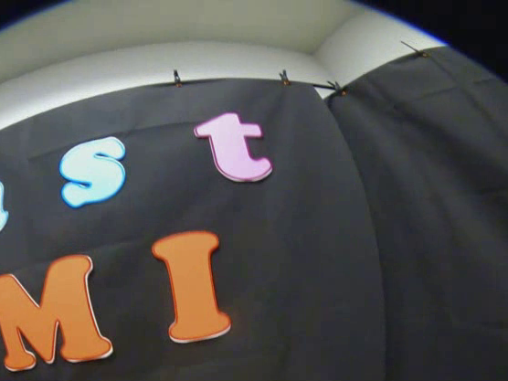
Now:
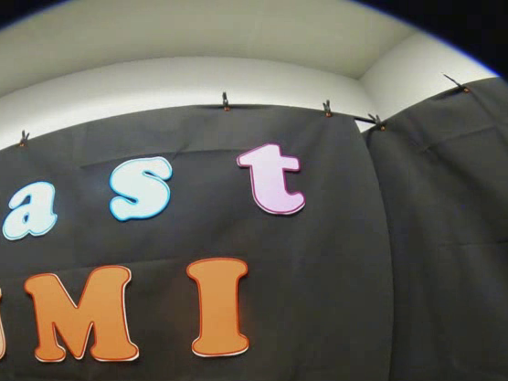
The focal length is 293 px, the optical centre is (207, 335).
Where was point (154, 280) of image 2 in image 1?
[118, 265]
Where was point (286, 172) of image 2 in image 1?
[248, 138]
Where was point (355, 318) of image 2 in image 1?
[342, 284]
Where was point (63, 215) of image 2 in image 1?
[14, 211]
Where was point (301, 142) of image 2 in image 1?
[260, 110]
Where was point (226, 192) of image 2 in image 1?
[185, 164]
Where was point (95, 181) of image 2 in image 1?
[44, 171]
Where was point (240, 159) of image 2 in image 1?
[198, 130]
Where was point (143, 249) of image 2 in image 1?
[102, 234]
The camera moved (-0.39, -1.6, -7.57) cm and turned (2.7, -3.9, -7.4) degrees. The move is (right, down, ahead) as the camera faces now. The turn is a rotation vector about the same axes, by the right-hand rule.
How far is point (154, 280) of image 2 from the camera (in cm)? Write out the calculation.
Same point in image 1: (118, 265)
Lens distortion: too large to triangulate
Depth by eye ≈ 80.6 cm
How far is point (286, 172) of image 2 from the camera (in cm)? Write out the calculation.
Same point in image 1: (248, 138)
Lens distortion: too large to triangulate
Depth by eye ≈ 75.1 cm
